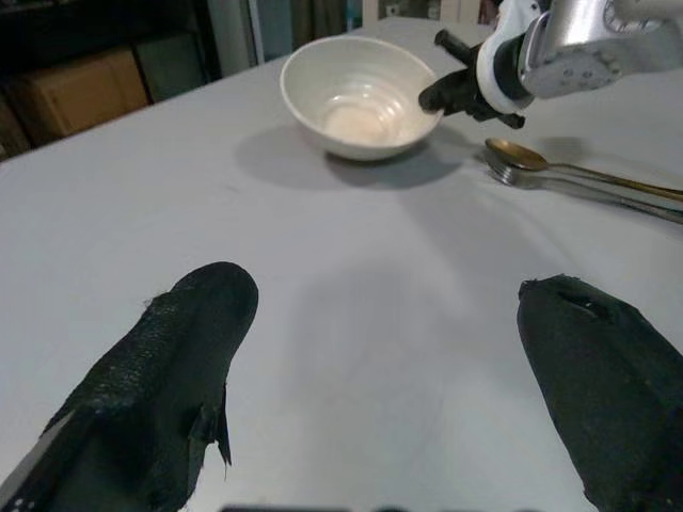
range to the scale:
no scale in view
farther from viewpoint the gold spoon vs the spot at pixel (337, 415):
the gold spoon
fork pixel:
(512, 174)
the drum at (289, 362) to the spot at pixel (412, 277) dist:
no drum visible
